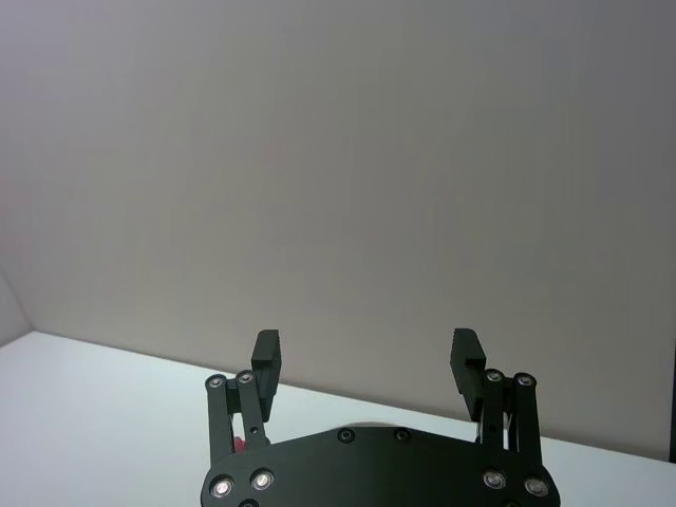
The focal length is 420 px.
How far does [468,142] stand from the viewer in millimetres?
270

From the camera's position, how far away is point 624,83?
0.720ft

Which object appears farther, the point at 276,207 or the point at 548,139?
the point at 276,207

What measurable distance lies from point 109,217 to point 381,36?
0.403m

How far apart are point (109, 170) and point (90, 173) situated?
40 millimetres

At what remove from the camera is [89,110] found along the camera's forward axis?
0.441 meters

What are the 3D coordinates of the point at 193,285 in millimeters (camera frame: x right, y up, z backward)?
(-170, -37, -481)

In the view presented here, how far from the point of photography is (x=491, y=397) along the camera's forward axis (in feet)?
0.458

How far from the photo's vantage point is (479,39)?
0.243 metres

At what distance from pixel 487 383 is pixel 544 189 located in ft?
0.538

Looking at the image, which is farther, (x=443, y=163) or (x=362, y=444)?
(x=443, y=163)

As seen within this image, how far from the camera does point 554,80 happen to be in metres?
0.234

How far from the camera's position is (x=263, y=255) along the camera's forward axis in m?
0.405

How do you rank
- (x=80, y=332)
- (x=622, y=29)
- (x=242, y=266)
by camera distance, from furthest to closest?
(x=80, y=332) > (x=242, y=266) > (x=622, y=29)

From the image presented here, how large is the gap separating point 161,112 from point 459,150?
284 mm

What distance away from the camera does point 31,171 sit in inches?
21.72

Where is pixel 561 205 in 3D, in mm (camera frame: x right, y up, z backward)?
(139, 30, -259)

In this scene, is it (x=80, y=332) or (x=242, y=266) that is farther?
(x=80, y=332)

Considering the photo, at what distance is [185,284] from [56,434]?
0.723 feet

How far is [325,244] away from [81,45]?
0.317 m

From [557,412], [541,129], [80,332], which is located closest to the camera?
[541,129]

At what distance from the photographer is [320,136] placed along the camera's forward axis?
1.053 feet

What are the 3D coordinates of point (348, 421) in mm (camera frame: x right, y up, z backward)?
(7, -159, -392)
